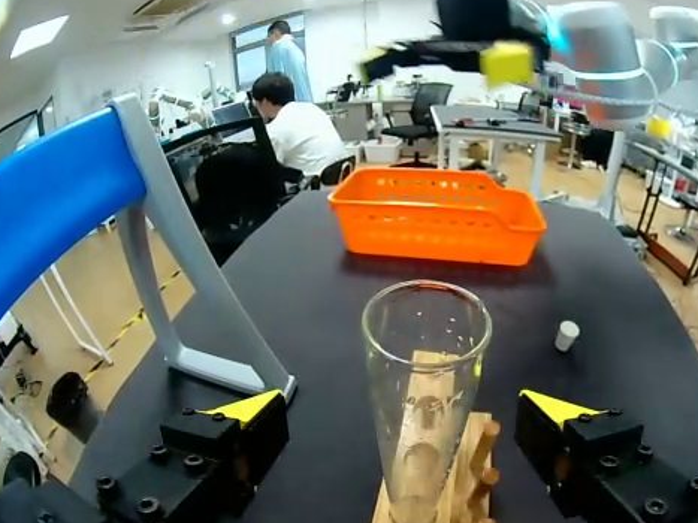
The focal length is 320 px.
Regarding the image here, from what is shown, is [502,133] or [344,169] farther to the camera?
[344,169]

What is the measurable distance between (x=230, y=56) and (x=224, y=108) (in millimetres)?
4744

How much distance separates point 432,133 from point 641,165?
3.452 m

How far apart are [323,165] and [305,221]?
3.675ft

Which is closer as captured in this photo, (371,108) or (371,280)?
(371,280)

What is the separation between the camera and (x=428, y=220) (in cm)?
38.7

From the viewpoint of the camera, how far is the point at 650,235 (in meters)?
1.746

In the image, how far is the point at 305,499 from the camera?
0.615ft

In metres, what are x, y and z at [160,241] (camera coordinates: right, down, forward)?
(-1.771, -0.208, 2.588)

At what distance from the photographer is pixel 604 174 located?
321.9 cm

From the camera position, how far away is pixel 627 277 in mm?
341

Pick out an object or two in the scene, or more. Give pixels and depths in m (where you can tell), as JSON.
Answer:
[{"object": "clear glass test tube", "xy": [422, 399]}, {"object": "orange basket", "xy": [437, 217], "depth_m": 0.380}, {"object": "small pale stopper", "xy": [565, 335], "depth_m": 0.254}]

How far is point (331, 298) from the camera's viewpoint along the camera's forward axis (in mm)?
387

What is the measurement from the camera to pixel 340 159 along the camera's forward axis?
1.662 m

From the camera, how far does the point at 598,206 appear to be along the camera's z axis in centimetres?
184.4

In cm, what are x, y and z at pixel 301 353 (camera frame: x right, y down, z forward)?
(-5.1, 9.4, 31.7)

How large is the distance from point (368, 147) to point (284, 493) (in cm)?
369.1

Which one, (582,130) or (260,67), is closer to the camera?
(582,130)
